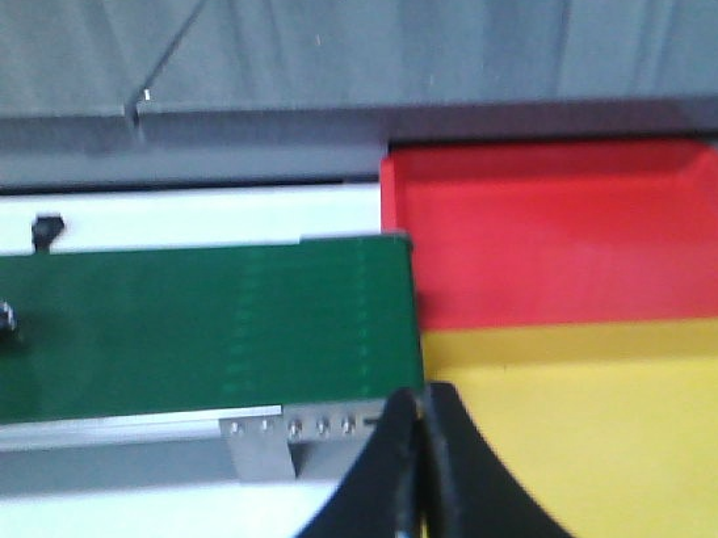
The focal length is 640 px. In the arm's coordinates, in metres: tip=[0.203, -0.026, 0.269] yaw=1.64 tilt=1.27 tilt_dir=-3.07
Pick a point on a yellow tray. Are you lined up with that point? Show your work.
Yellow tray: pixel (677, 442)
Spot straight below the gripper: below the picture
Offset right in the picture ≈ 0.154 m
Offset up in the picture ≈ 0.178 m
Picture right, in the arm's axes = (cos(yaw), sin(yaw)) = (cos(1.64), sin(1.64)) = (-0.069, 0.998)
Picture up, in the arm's axes = (-sin(yaw), cos(yaw)) = (-0.998, -0.069)
Move = offset right * picture right + offset up * picture up = 0.154 * (-0.069, 0.998) + 0.178 * (-0.998, -0.069) = (-0.188, 0.141) m
Target = tip + move = (0.203, -0.026) + (-0.188, 0.141) = (0.015, 0.115) m
Distance to move = sqrt((-0.188)^2 + 0.141^2) = 0.235 m
Lined up (within 0.02 m)? 0.235 >= 0.02, so no
